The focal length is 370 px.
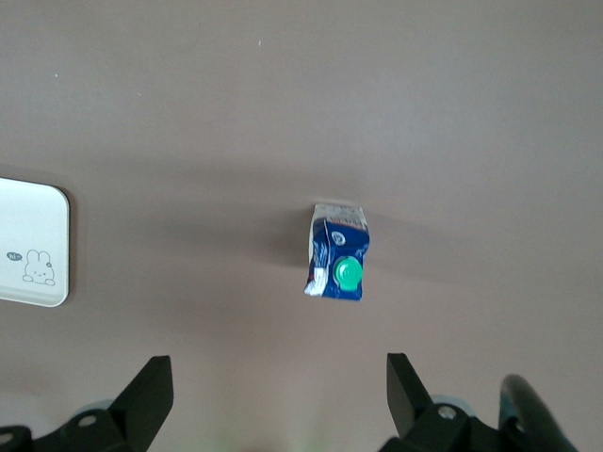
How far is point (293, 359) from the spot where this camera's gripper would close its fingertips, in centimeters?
51.8

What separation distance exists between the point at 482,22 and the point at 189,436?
2.846 feet

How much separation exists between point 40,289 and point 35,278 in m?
0.02

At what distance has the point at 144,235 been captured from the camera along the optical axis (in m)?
0.62

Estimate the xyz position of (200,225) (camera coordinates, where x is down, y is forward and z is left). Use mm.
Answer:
(-3, 609, 173)

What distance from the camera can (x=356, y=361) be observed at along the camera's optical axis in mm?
643

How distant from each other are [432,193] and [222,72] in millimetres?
374

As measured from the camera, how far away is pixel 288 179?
582 mm

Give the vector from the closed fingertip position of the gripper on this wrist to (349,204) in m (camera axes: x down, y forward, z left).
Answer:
(-0.096, 0.421, -0.083)

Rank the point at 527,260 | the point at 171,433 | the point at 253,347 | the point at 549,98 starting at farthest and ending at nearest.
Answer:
the point at 171,433, the point at 253,347, the point at 527,260, the point at 549,98

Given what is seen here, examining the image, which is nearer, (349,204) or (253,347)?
(349,204)

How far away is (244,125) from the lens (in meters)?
0.57

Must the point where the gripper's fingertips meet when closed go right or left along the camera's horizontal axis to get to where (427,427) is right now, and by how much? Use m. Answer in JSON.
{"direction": "right", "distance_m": 0.044}

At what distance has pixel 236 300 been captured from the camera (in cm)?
63.4

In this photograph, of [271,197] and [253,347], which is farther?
[253,347]

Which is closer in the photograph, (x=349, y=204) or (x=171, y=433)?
(x=349, y=204)

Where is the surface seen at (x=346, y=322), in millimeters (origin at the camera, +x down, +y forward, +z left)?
(164, 628, -73)

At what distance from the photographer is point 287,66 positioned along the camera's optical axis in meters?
0.55

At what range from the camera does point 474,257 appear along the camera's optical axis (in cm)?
58.8

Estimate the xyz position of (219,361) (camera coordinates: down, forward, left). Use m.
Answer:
(0.244, 0.662, 0.154)

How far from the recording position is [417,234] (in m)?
0.59

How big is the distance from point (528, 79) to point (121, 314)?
0.77m

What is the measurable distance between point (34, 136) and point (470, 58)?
2.284 feet

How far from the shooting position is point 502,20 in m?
0.51

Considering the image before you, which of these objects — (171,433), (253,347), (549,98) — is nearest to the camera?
(549,98)

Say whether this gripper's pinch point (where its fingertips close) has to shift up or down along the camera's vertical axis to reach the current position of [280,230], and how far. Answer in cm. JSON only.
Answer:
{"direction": "up", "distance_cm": 5.5}

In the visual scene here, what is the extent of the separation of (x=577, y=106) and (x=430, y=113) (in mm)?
211
